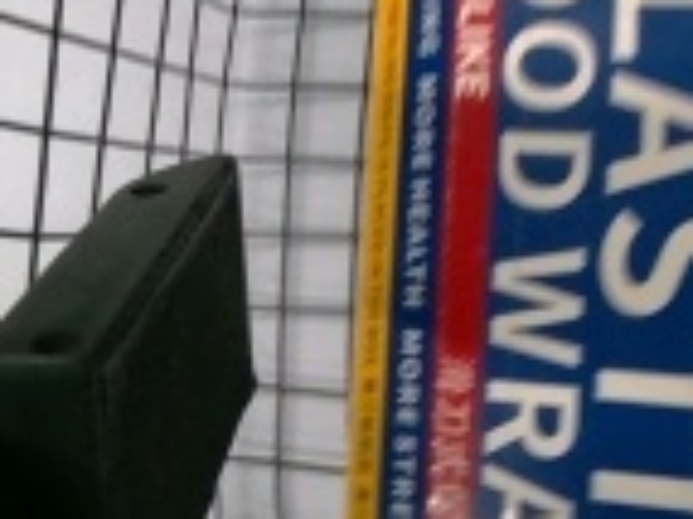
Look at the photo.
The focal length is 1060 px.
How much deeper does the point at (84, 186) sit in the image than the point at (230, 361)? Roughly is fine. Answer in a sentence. It's 11 cm farther away.
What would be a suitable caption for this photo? A close view of a printed food wrap box beside a dark gripper finger, with a wire grid behind them.
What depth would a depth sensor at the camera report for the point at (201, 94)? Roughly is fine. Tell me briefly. About 20 cm.
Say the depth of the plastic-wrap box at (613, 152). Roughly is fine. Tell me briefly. Roughly 11 cm.
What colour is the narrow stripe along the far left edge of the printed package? The stripe is yellow.
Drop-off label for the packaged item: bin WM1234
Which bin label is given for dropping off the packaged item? Bin WM1234
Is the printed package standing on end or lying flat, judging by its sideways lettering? It appears to be standing on end, with its lettering running sideways.
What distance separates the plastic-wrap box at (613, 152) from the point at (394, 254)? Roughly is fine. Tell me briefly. 3 cm or so.
